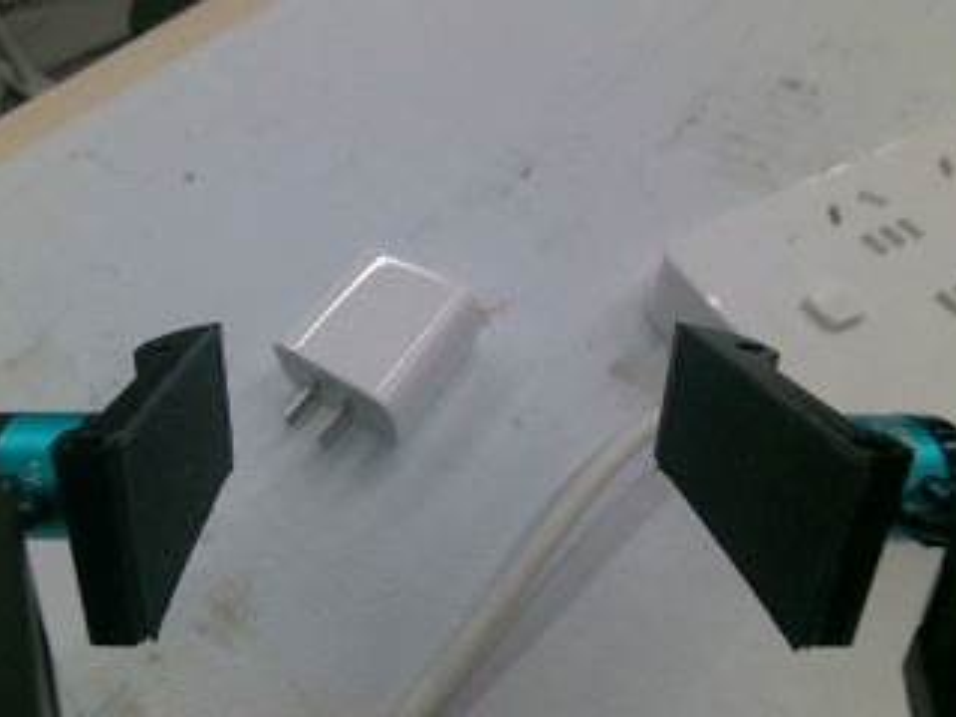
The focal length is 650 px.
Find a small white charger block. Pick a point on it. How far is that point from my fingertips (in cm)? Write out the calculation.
Where the fingertips would meet: pixel (444, 401), depth ≈ 11.4 cm
Small white charger block: pixel (371, 351), depth ≈ 19.3 cm
Ahead = object depth - fingertip depth = 19.3 - 11.4 = 7.9 cm
Right of the fingertips ≈ -1.5 cm
Down from the fingertips ≈ -1.0 cm
Straight-line distance = sqrt(ahead^2 + right^2 + down^2) = sqrt(7.9^2 + (-1.5)^2 + (-1.0)^2) = 8.1 cm
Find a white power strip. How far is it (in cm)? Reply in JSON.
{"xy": [861, 273], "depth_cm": 18.3}
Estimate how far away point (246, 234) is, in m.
0.270
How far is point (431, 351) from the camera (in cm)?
19.5
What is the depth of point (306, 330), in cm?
20.1
